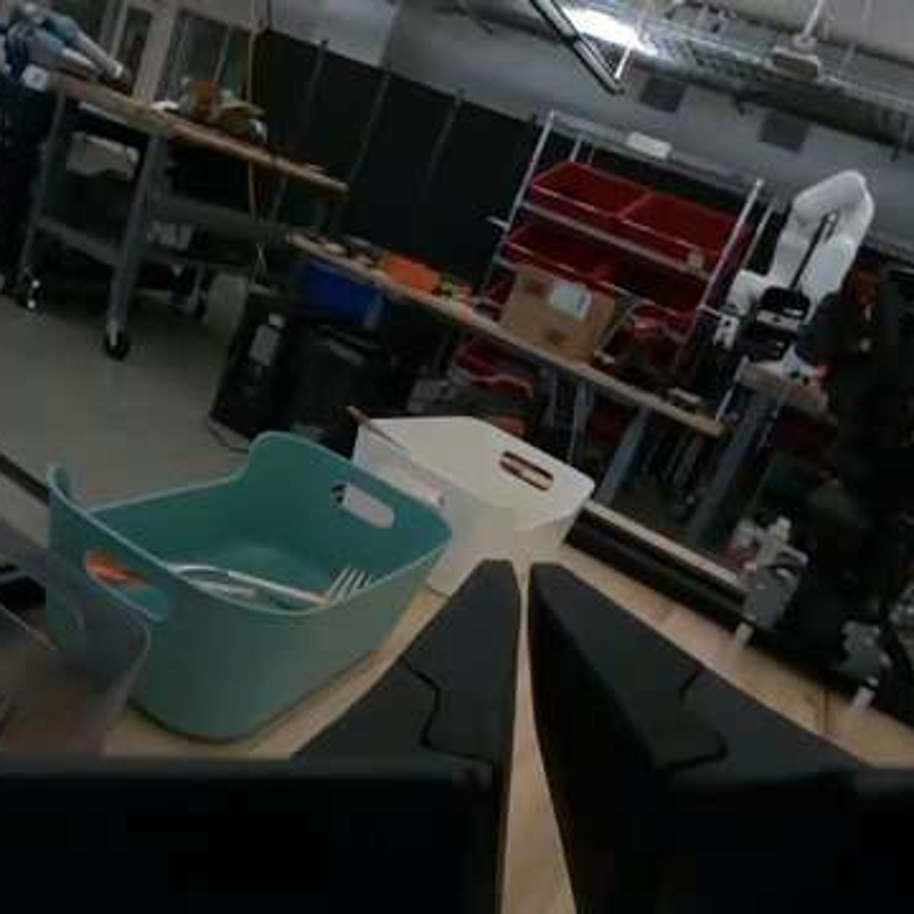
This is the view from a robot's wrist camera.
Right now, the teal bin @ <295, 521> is 0.429 m from the gripper tips.
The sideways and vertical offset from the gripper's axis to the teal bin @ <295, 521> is 0.114 m left and 0.157 m down.
